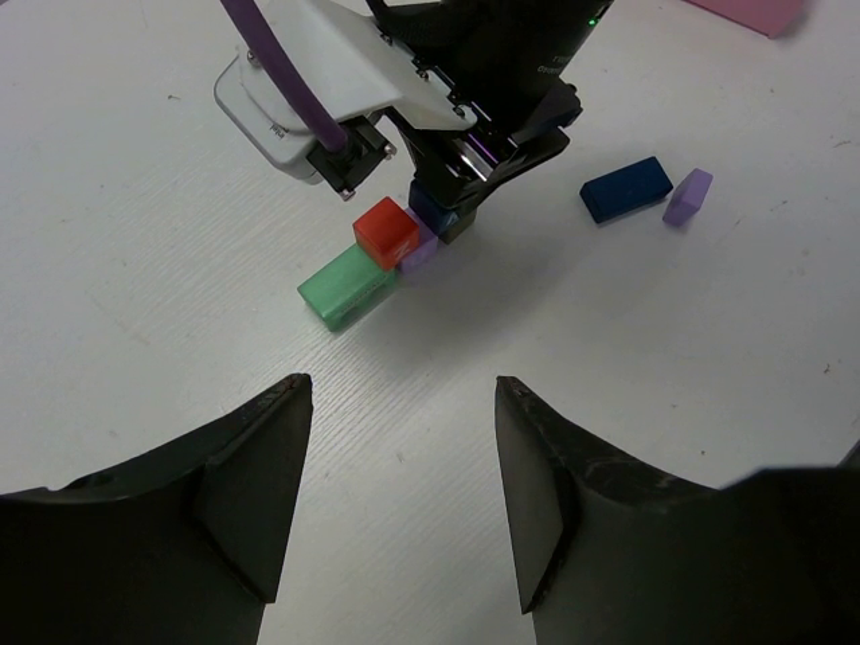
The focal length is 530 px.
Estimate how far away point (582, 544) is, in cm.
6.7
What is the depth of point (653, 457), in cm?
34.9
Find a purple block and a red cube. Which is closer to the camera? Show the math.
Purple block: at (688, 198), depth ≈ 36.4 cm
Red cube: at (386, 231), depth ≈ 32.3 cm
Comparison: 32.3 < 36.4
Answer: red cube
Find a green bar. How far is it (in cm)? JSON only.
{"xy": [351, 285], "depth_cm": 34.7}
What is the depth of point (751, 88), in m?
0.42
